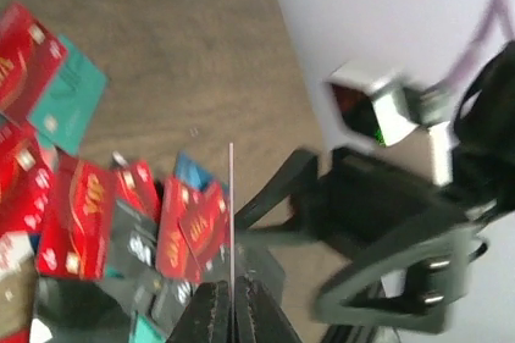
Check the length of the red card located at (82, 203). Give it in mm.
84

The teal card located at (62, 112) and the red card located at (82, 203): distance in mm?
70

